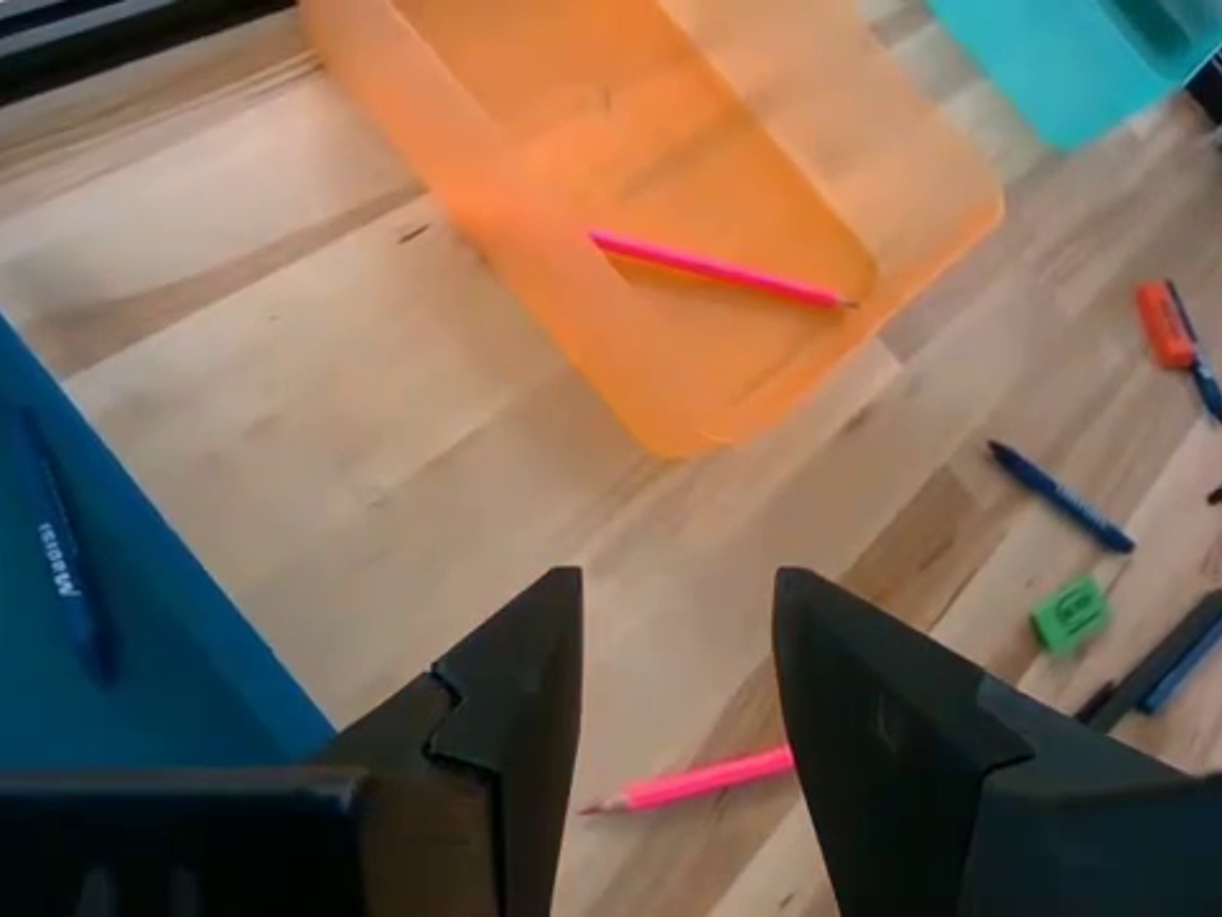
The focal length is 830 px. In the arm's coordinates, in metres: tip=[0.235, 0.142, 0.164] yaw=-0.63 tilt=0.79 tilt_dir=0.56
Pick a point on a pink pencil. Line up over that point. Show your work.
Pink pencil: pixel (637, 250)
Spot straight below the gripper: (457, 716)
Error right in the picture ≈ 0.063 m
Error up in the picture ≈ 0.189 m
Picture right, in the arm's axes = (cos(yaw), sin(yaw)) = (cos(-0.63), sin(-0.63)) = (0.808, -0.589)
Picture up, in the arm's axes = (-sin(yaw), cos(yaw)) = (0.589, 0.808)
Move = error right · picture right + error up · picture up = 0.063 · (0.808, -0.589) + 0.189 · (0.589, 0.808) = (0.162, 0.116) m
Goal = tip + move = (0.235, 0.142) + (0.162, 0.116) = (0.397, 0.258) m
Length of the move = √(0.162² + 0.116²) = 0.199 m
Lined up before the move (within 0.02 m)? 0.199 ≥ 0.02, so no
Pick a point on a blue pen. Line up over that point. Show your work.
Blue pen: pixel (54, 531)
Spot straight below the gripper: (457, 716)
Error right in the picture ≈ -0.124 m
Error up in the picture ≈ 0.048 m
Picture right, in the arm's axes = (cos(yaw), sin(yaw)) = (cos(-0.63), sin(-0.63)) = (0.808, -0.589)
Picture up, in the arm's axes = (-sin(yaw), cos(yaw)) = (0.589, 0.808)
Move = error right · picture right + error up · picture up = -0.124 · (0.808, -0.589) + 0.048 · (0.589, 0.808) = (-0.072, 0.112) m
Goal = tip + move = (0.235, 0.142) + (-0.072, 0.112) = (0.163, 0.254) m
Length of the move = √((-0.072)² + 0.112²) = 0.133 m
Lined up before the move (within 0.02 m)? 0.133 ≥ 0.02, so no
